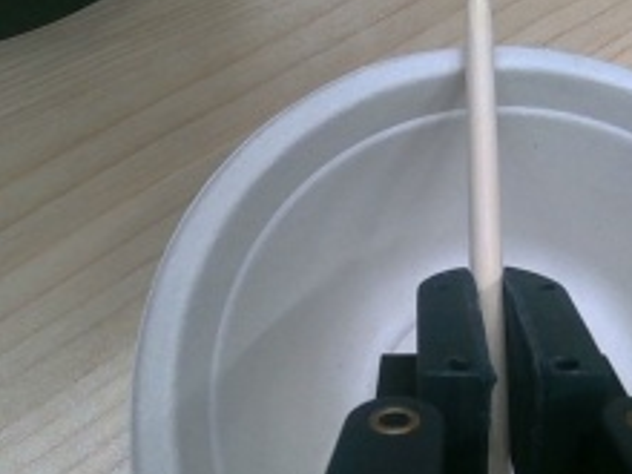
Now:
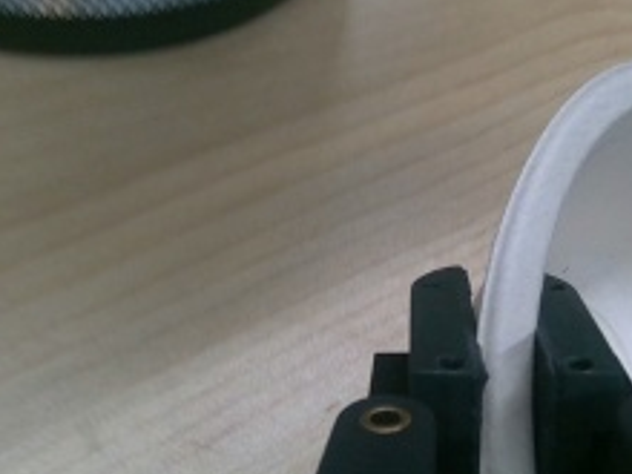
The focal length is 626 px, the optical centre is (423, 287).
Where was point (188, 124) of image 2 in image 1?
[57, 115]
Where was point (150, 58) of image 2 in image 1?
[10, 43]
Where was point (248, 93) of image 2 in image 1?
[125, 67]
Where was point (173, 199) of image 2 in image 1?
[45, 204]
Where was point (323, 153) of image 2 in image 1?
[216, 125]
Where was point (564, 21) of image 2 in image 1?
out of view
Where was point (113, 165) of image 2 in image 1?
out of view
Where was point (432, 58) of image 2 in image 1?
out of view
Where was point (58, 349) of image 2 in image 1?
out of view
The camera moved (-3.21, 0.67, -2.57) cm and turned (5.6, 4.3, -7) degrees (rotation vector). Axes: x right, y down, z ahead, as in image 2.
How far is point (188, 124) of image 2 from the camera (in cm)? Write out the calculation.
Match in image 1: (57, 115)
Lens distortion: small
With the camera's turn undone = (57, 115) rotated by (-5.6, -4.3, 7) degrees = (23, 126)
Parallax in x = 23 - 188 = -165 px
Pixels from centre = 23 - 423 = -400 px
Depth = (focal length * move right - pixels from centre * move ahead) / parallax = (626 * (-3.21) - (-400) * (-2.57)) / (-165) = (-2009.46 - 1028) / (-165) = -3037.46 / (-165) = 18.4 cm
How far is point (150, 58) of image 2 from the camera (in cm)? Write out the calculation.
Match in image 1: (10, 43)
Lens distortion: small
With the camera's turn undone = (10, 43) rotated by (-5.6, -4.3, 7) degrees = (-13, 49)
Parallax in x = -13 - 150 = -163 px
Pixels from centre = -13 - 423 = -436 px
Depth = (focal length * move right - pixels from centre * move ahead) / parallax = (626 * (-3.21) - (-436) * (-2.57)) / (-163) = (-2009.46 - 1120.52) / (-163) = -3129.98 / (-163) = 19.2 cm
